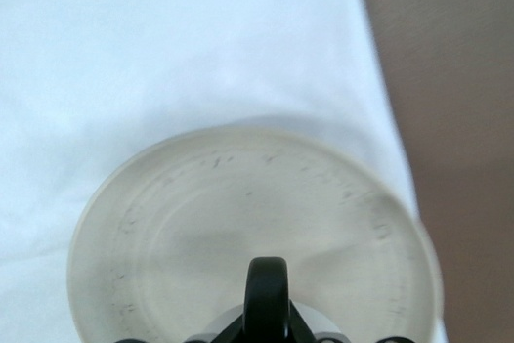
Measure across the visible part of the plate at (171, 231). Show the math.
Real span ≈ 21.5 cm
Edges: (72, 241), (428, 238)
Apparent span = sqrt((428 - 72)^2 + (241 - 238)^2) = 356 px
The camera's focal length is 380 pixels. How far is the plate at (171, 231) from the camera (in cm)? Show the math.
Depth = focal length * real span / apparent span = 380 * 21.5 / 356 = 22.9 cm
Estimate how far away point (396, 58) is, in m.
0.21
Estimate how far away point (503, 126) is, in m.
0.22
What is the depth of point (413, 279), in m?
0.23
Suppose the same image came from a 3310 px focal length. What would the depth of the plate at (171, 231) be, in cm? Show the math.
Depth = focal length * real span / apparent span = 3310 * 21.5 / 356 = 199.9 cm
